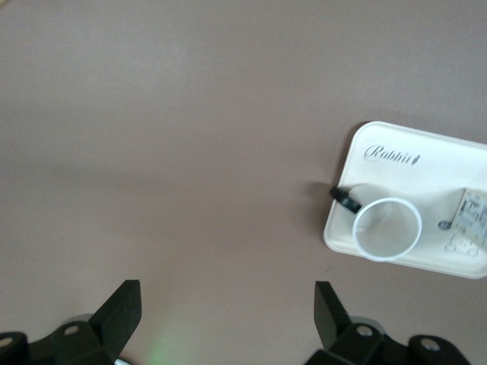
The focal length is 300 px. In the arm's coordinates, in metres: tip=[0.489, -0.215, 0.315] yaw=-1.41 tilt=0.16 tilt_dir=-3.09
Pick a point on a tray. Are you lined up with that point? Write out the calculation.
Tray: pixel (426, 155)
Going straight down, the gripper lands at: (242, 175)
Offset right in the picture ≈ 0.292 m
Offset up in the picture ≈ 0.028 m
Picture right, in the arm's axes = (cos(yaw), sin(yaw)) = (cos(-1.41), sin(-1.41)) = (0.160, -0.987)
Picture up, in the arm's axes = (-sin(yaw), cos(yaw)) = (0.987, 0.160)
Move = offset right * picture right + offset up * picture up = 0.292 * (0.160, -0.987) + 0.028 * (0.987, 0.160) = (0.074, -0.284) m
Target = tip + move = (0.489, -0.215) + (0.074, -0.284) = (0.563, -0.499) m
Distance to move = sqrt(0.074^2 + (-0.284)^2) = 0.293 m
Lined up (within 0.02 m)? 0.293 >= 0.02, so no
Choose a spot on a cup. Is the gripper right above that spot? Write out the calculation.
Cup: pixel (386, 227)
Going straight down, the gripper lands at: (242, 175)
Offset right in the picture ≈ 0.233 m
Offset up in the picture ≈ -0.087 m
Picture right, in the arm's axes = (cos(yaw), sin(yaw)) = (cos(-1.41), sin(-1.41)) = (0.160, -0.987)
Picture up, in the arm's axes = (-sin(yaw), cos(yaw)) = (0.987, 0.160)
Move = offset right * picture right + offset up * picture up = 0.233 * (0.160, -0.987) + (-0.087) * (0.987, 0.160) = (-0.049, -0.244) m
Target = tip + move = (0.489, -0.215) + (-0.049, -0.244) = (0.440, -0.459) m
Distance to move = sqrt((-0.049)^2 + (-0.244)^2) = 0.249 m
Lined up (within 0.02 m)? 0.249 >= 0.02, so no
